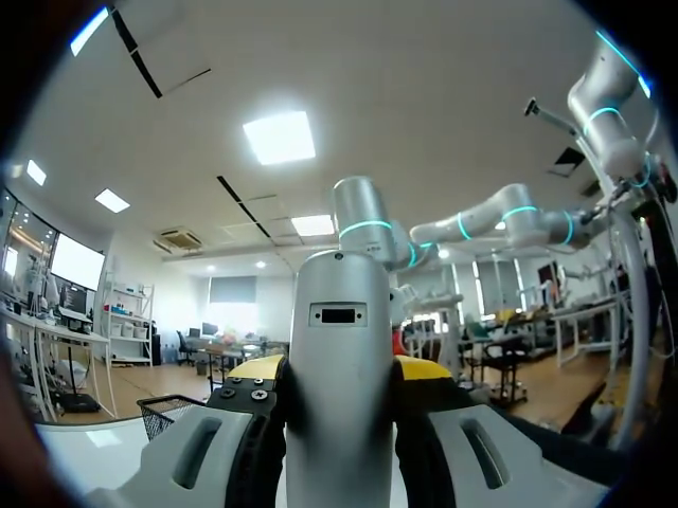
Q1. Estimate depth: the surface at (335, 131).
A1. The depth is 1.85 m.

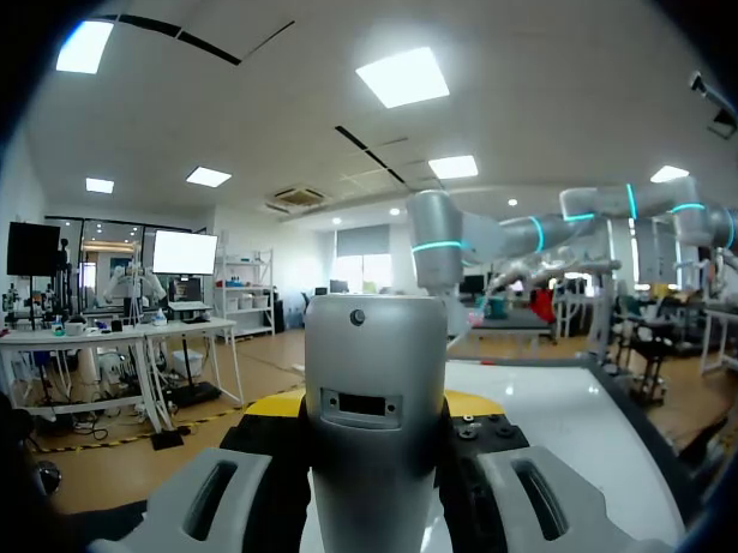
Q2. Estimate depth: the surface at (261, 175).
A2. The depth is 3.29 m.

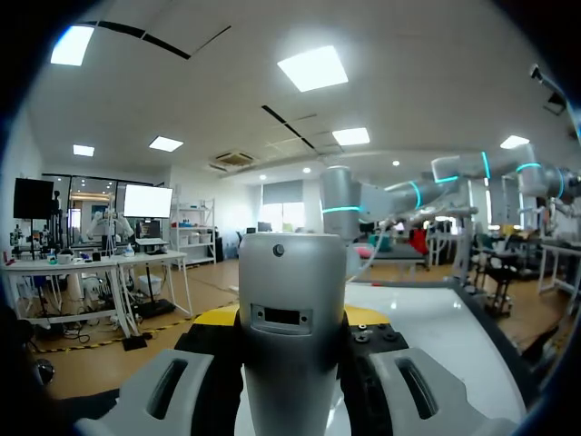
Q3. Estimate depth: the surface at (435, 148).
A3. The depth is 3.02 m.

